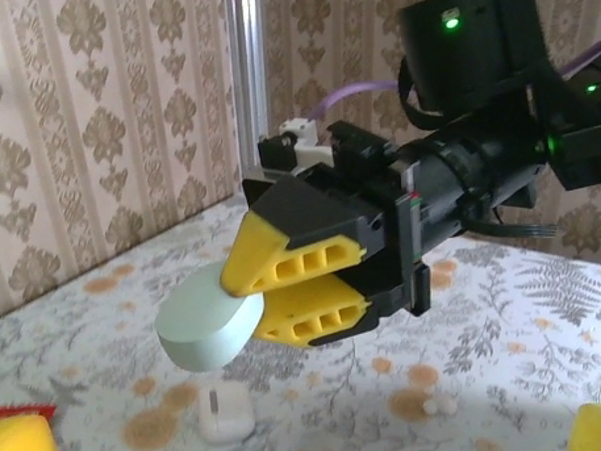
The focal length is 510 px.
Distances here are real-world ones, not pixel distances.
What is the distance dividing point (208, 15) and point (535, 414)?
69.4 cm

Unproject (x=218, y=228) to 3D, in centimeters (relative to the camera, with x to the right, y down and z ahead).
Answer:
(-12.4, 0.4, 77.8)

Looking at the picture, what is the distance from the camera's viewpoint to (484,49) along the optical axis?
0.266 metres

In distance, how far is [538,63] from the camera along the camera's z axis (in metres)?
0.268

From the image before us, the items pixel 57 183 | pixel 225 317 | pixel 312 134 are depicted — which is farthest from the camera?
pixel 57 183

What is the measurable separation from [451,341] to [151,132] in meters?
0.500

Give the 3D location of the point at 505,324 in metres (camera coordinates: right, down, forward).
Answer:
(0.215, 0.104, 0.532)

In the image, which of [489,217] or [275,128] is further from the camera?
[275,128]

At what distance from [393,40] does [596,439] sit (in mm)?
719

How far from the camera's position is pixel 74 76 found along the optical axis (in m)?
0.622

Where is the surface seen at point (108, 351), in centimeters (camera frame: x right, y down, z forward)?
(-19.5, 12.8, 51.2)

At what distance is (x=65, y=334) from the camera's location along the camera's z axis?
541 millimetres

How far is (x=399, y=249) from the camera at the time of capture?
24.7 centimetres

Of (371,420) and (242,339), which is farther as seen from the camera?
(371,420)

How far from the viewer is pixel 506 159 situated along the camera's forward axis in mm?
284

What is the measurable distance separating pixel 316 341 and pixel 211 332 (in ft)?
0.216

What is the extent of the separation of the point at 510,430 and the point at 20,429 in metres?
0.408

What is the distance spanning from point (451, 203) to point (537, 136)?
0.240 ft

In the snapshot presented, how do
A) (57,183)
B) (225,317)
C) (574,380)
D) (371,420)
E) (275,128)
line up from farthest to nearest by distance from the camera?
(275,128)
(57,183)
(574,380)
(371,420)
(225,317)

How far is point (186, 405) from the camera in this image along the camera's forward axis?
438 mm

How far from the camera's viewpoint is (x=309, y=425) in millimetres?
414

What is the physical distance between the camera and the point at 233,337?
0.742ft

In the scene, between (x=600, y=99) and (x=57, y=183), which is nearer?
(x=600, y=99)
